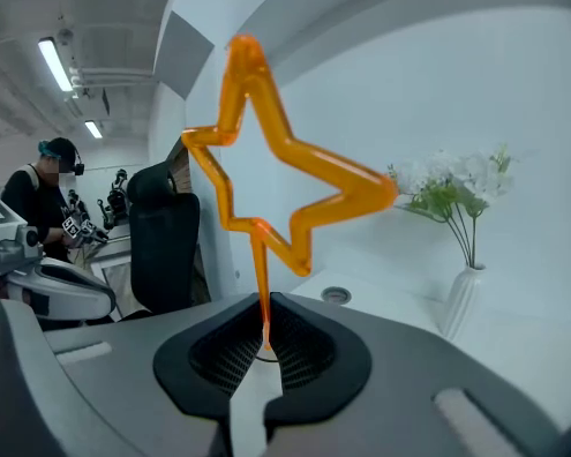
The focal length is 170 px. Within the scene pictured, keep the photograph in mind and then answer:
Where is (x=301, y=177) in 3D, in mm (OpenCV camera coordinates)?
(48, -147, 489)

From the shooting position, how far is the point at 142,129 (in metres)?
3.330

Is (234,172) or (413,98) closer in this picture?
(413,98)

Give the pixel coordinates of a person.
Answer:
(46, 184)

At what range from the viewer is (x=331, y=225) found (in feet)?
1.496

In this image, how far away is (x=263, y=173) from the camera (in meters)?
0.533

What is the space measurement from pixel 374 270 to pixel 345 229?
4.77 inches

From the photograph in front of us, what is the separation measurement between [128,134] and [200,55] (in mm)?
5303

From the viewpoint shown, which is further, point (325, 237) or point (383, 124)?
point (325, 237)

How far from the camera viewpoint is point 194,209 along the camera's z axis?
51.5cm

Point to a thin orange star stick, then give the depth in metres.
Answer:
(277, 177), 0.560 metres

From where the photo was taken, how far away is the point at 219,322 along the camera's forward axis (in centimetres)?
7.3

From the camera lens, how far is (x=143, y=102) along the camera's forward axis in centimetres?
234.0

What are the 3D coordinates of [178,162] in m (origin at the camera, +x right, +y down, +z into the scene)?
(-1.218, -0.744, 1.668)

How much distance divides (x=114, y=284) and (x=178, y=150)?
1957 millimetres

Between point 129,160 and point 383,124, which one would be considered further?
point 129,160

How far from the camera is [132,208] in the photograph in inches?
25.44

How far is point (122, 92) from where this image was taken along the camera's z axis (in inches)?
72.29

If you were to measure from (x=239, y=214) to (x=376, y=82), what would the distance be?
47.5 centimetres
